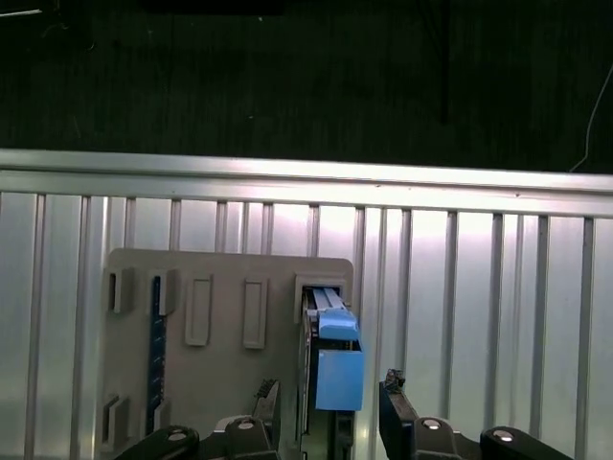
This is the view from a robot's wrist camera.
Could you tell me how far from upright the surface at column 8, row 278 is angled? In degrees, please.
90°
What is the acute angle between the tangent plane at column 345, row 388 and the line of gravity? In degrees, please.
88°
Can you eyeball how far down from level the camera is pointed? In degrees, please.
89°
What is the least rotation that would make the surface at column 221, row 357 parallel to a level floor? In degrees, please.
1°
